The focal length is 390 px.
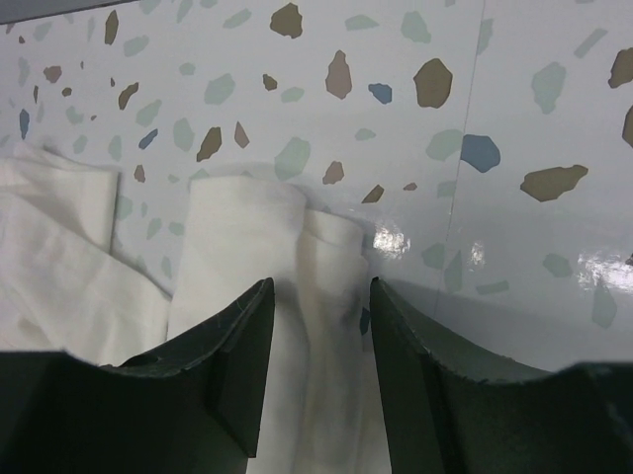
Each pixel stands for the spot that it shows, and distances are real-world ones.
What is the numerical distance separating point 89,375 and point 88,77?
0.865 ft

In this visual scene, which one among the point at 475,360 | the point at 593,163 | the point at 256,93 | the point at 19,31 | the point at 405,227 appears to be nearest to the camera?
the point at 475,360

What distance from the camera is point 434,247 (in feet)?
0.48

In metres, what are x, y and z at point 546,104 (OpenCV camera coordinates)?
(0.075, -0.047, 0.131)

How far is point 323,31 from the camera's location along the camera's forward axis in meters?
0.17

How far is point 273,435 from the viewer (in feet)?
0.51

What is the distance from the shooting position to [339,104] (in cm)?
16.4

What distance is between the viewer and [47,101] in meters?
0.26

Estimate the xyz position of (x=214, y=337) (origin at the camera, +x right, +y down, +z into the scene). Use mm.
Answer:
(-25, 22, 89)

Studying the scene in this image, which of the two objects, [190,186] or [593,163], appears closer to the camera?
[593,163]

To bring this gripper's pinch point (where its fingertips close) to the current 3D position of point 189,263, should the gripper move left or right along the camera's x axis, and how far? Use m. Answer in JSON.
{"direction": "left", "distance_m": 0.062}

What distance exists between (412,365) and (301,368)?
0.276ft

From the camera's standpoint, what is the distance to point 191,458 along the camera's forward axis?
66 millimetres

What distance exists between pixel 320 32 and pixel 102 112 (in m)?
0.15

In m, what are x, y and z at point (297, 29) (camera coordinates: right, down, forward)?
(-0.012, -0.097, 0.175)

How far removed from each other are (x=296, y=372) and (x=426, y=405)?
0.309 feet

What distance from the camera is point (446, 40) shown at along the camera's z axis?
0.478ft

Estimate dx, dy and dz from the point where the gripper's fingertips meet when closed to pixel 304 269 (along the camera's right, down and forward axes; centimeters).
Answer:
(-0.7, -0.7, 0.8)

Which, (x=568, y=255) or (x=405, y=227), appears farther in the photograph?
(x=405, y=227)

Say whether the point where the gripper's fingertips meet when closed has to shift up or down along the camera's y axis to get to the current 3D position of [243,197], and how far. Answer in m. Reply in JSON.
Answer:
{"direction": "up", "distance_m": 0.038}

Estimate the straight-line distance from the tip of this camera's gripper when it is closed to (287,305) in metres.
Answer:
0.02

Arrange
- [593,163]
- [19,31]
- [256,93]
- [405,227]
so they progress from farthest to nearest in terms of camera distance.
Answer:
[19,31] > [256,93] > [405,227] > [593,163]

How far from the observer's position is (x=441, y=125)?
0.478 ft

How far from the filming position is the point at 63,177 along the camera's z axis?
239 millimetres

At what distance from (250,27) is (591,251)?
174mm

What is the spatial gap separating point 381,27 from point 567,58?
70 millimetres

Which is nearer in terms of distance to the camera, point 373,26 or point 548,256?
point 548,256
